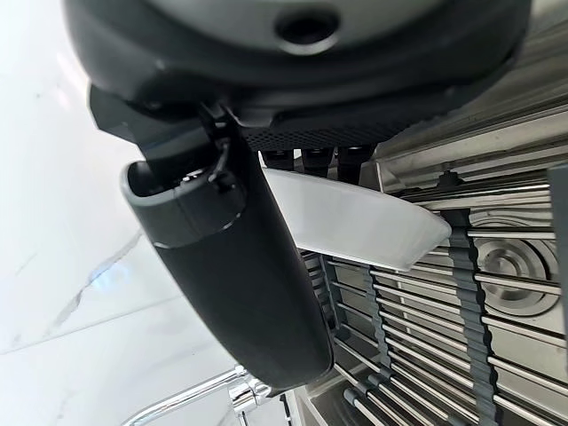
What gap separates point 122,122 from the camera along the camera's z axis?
0.180 feet

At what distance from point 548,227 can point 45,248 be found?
0.53m

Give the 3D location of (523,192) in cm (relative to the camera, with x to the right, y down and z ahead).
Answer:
(8.7, -1.1, 9.8)

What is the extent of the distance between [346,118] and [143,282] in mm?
452

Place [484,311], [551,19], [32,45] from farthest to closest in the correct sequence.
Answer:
[32,45] > [484,311] > [551,19]

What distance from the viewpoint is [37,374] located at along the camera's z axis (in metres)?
0.38

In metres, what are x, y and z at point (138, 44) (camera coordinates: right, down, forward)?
(-0.023, -0.028, 0.043)

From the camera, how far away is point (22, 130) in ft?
1.20

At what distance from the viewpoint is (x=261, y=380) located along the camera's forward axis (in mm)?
82

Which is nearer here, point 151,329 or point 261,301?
point 261,301

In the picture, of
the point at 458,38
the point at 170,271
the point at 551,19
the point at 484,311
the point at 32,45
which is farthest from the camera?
the point at 32,45

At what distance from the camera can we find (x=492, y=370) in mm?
182

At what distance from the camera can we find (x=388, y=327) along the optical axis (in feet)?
0.88

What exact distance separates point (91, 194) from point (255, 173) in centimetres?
43.5

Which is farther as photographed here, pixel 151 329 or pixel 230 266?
pixel 151 329

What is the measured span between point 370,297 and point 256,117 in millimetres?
267

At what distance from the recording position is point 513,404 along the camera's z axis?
6.81 inches

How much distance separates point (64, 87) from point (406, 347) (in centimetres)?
54.4

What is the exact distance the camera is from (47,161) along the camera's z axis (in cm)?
37.8

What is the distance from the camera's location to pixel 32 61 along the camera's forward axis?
36.8 centimetres

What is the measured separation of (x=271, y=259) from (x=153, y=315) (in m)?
0.44

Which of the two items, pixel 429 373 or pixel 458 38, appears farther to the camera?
pixel 429 373

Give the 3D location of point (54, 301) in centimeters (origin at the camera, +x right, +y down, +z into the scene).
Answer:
(-32.9, 11.5, 38.6)
